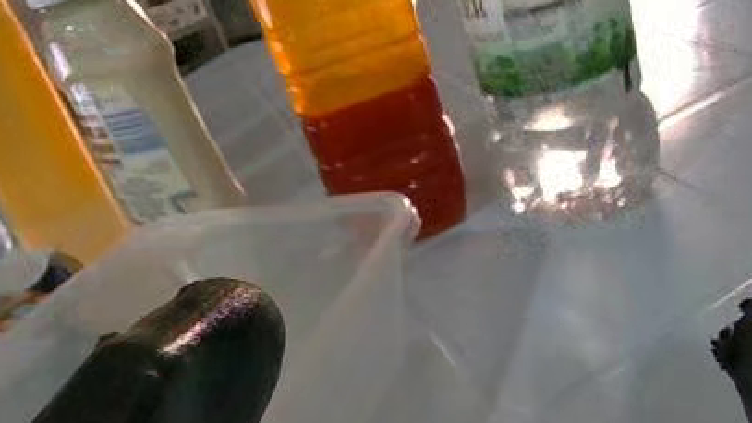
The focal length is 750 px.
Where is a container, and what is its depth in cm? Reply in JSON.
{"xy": [111, 61], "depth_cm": 31.2}
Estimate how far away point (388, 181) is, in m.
0.298
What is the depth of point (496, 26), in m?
0.260
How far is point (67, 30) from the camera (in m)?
0.309
